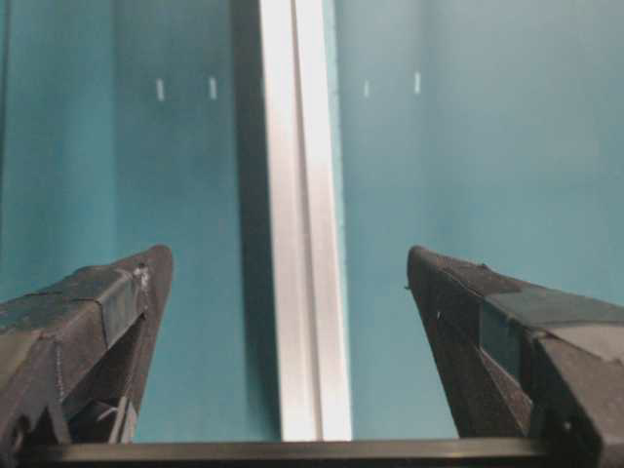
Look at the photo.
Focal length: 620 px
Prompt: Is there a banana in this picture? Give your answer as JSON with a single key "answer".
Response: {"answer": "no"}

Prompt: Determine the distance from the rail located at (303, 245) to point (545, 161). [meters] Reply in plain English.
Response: Straight line: 0.148 m.

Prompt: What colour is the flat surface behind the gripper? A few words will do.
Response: Teal, or blue-green

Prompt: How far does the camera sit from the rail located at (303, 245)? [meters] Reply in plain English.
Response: I'd estimate 0.345 m.

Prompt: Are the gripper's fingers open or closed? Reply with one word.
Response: Open

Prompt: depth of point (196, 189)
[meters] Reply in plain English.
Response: Somewhere near 0.359 m.

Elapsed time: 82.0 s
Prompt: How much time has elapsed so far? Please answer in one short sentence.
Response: The elapsed time is 82.0 s.

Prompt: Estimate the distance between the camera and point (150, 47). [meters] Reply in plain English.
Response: 0.380 m, roughly.

